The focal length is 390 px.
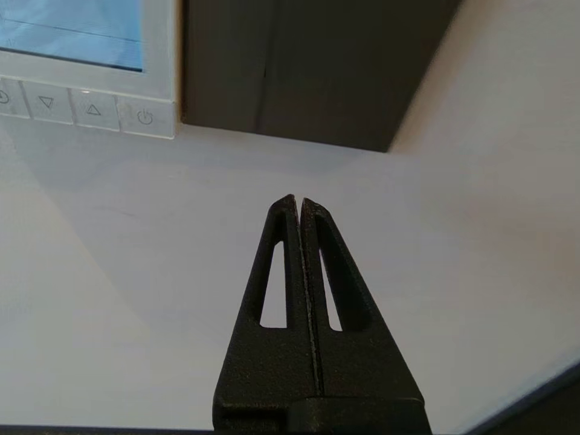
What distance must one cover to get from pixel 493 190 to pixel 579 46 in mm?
68

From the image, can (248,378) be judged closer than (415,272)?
Yes

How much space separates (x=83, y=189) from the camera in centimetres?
18.3

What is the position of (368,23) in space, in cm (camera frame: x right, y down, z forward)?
(2.4, -6.1, 12.5)

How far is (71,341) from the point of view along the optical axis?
27.8 centimetres

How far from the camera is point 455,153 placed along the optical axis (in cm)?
17.9

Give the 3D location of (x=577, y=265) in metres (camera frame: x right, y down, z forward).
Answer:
(0.173, 0.029, 0.246)

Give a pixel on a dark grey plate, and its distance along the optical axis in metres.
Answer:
(302, 66), 0.134 metres

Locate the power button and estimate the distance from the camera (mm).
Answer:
(145, 118), 139 mm

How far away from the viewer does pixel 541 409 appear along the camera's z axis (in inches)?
14.89

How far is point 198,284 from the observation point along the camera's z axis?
0.238 m

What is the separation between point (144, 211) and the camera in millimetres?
194

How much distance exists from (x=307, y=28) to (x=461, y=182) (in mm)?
109

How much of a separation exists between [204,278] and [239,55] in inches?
5.57

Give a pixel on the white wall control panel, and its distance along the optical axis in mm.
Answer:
(49, 60), 123 mm

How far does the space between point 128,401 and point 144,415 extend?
3.6 centimetres

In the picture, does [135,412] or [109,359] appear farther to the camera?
[135,412]

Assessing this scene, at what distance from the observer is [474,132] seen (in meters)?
0.171

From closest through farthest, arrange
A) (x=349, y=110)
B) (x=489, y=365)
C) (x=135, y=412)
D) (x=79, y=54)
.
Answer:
1. (x=79, y=54)
2. (x=349, y=110)
3. (x=489, y=365)
4. (x=135, y=412)

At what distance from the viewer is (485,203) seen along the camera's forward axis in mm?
202
